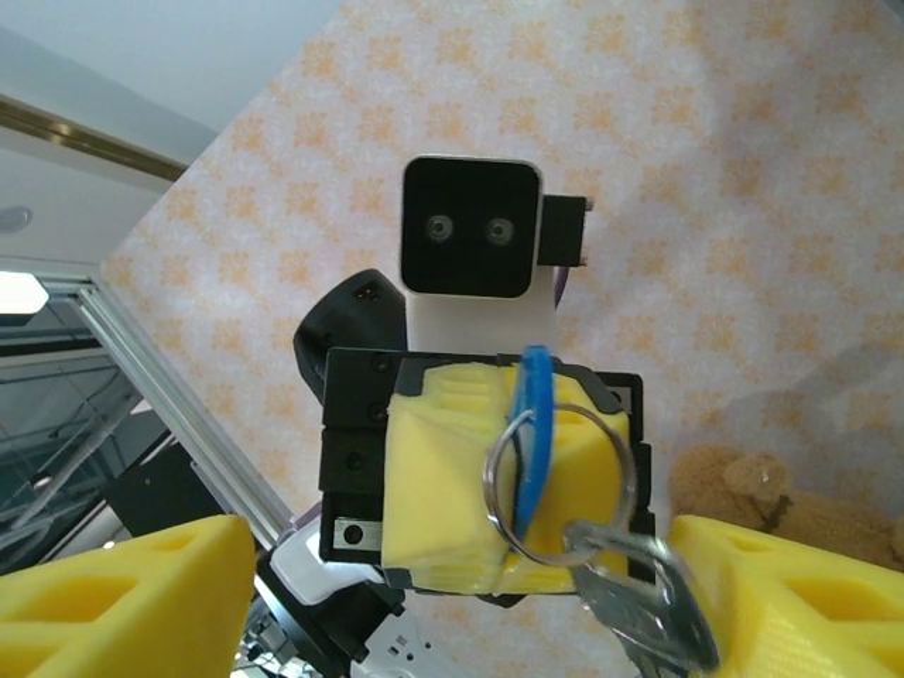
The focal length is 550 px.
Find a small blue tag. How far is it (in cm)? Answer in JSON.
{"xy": [534, 370], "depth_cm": 8.4}
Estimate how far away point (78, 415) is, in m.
4.633
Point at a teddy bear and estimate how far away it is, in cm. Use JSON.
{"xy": [721, 483], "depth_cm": 56.6}
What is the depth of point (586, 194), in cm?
69.4
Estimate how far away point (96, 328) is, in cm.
79.9
